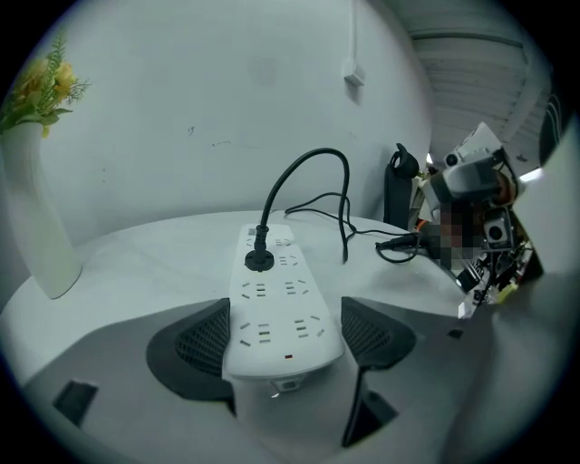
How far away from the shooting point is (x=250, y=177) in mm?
367

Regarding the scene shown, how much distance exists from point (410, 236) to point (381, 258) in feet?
0.43

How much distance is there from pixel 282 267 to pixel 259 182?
0.33m

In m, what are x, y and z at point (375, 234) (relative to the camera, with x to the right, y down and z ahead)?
(0.247, 0.008, 0.362)

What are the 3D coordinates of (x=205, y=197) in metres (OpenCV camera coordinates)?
(-0.227, -0.092, 0.325)

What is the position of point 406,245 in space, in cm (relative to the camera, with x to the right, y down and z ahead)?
(29.5, 3.5, 28.8)

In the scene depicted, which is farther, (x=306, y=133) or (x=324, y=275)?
(x=306, y=133)

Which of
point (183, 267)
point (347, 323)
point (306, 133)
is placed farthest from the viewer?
point (306, 133)

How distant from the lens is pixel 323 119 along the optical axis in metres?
0.40

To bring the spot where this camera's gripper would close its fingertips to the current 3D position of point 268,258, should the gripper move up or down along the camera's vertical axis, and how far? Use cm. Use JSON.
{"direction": "up", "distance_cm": 2.8}

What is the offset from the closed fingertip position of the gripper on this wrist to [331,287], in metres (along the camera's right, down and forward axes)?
(0.049, 0.026, 0.071)

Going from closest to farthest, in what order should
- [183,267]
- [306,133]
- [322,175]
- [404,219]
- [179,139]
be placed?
1. [183,267]
2. [179,139]
3. [306,133]
4. [322,175]
5. [404,219]

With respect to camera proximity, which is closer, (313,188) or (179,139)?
(179,139)

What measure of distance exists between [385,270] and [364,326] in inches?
8.30

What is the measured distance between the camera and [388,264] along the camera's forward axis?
0.788 feet

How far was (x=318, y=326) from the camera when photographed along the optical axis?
86mm

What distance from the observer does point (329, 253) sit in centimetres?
25.5

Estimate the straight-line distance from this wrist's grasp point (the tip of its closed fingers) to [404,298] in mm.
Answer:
182

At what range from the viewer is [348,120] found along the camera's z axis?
0.45 metres

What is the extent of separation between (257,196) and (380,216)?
92.0cm

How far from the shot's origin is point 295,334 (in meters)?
0.08

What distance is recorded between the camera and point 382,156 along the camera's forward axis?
25.91 inches

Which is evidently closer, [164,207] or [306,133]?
[164,207]

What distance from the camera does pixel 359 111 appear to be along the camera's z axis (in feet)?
1.46

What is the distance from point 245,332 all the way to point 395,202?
859mm

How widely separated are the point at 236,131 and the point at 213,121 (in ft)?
0.21

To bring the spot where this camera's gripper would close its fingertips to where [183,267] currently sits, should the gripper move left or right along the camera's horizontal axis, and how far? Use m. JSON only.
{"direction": "left", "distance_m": 0.166}
